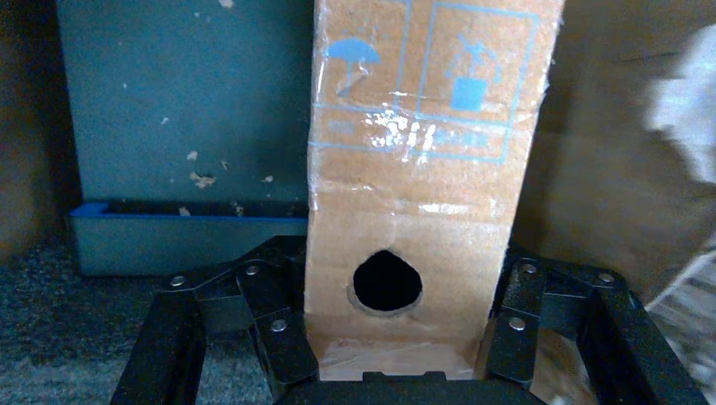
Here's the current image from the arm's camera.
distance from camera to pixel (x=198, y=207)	8.4 inches
